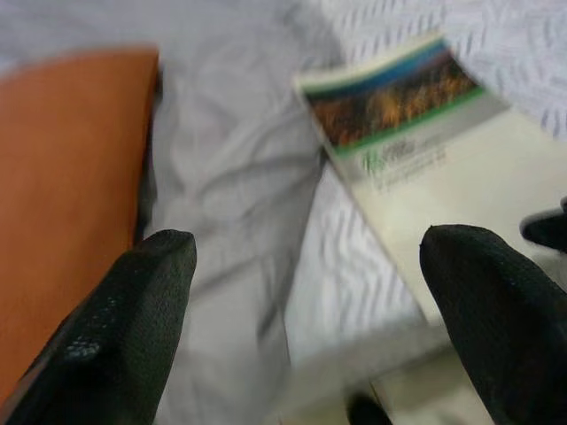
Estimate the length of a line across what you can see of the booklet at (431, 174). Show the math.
Actual size ≈ 20.2 cm
Opposite edges: (360, 210), (534, 124)
Apparent size = √((534 − 360)² + (210 − 124)²) = 194 px
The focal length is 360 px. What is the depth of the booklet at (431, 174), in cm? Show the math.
Depth = focal length × actual size ÷ apparent size = 360 × 20.2 ÷ 194 = 37.5 cm
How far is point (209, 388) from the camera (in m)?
0.270
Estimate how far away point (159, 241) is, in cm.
8.8
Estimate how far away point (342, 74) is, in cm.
41.1
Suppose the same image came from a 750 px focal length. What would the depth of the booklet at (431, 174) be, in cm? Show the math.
Depth = focal length × actual size ÷ apparent size = 750 × 20.2 ÷ 194 = 78.1 cm
